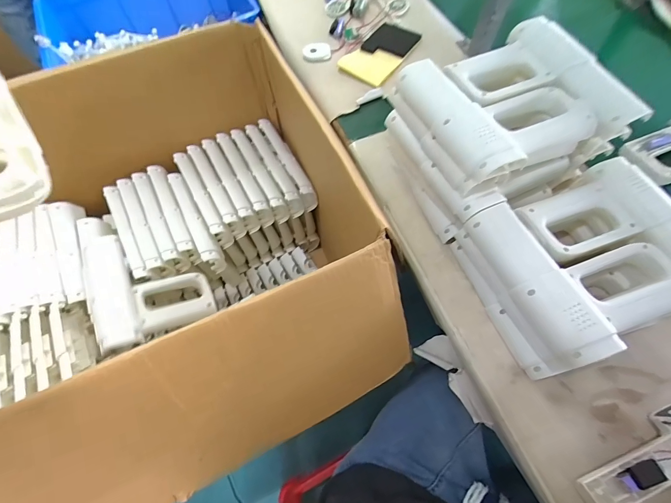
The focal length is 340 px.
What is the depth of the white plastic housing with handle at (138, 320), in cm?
59.9
